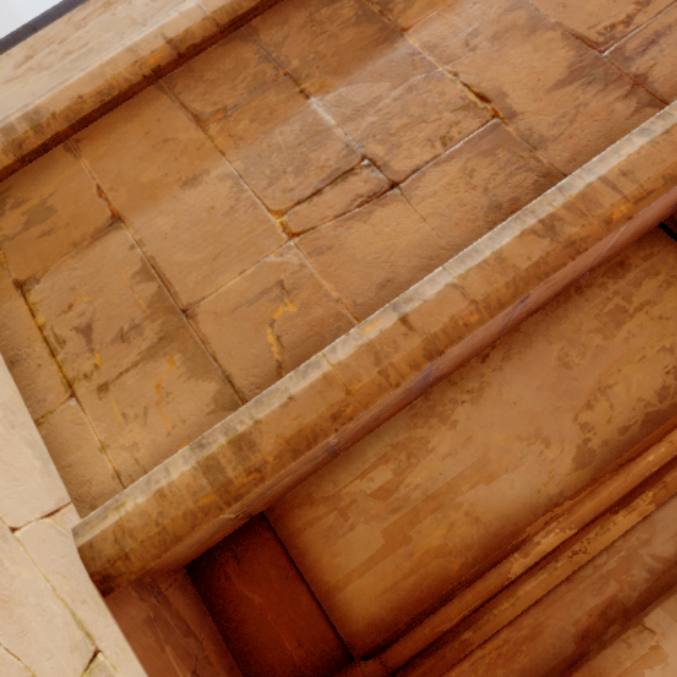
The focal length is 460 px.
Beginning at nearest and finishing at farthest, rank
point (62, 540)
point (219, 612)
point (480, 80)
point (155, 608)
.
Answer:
point (62, 540) → point (155, 608) → point (219, 612) → point (480, 80)

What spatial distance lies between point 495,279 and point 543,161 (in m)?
0.82

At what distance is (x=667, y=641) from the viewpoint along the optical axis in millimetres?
1966

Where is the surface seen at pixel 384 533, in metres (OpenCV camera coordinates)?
(0.27, 1.18, 2.68)

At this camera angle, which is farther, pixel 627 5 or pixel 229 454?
pixel 627 5

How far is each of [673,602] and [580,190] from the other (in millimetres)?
1970

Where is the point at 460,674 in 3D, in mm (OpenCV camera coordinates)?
(593, 1637, 2105)

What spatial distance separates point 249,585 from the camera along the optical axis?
2.60m

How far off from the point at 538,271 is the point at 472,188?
0.62 meters

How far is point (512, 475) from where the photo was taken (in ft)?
8.96

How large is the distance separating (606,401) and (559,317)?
0.60 m

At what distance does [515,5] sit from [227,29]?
174cm

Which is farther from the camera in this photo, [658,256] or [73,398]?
[658,256]

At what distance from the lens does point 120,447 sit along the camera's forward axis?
2.21m

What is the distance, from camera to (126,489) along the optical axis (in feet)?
6.64

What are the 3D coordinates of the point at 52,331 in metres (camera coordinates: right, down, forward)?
(-1.54, -0.02, 2.48)

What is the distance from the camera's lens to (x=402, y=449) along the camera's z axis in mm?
2852

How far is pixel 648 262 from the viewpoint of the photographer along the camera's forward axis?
3142mm

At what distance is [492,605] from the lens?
2.33 meters

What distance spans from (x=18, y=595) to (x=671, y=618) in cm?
269

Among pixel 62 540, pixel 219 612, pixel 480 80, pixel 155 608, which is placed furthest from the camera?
pixel 480 80

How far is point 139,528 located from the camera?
1926 mm

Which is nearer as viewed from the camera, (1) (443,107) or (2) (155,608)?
(2) (155,608)
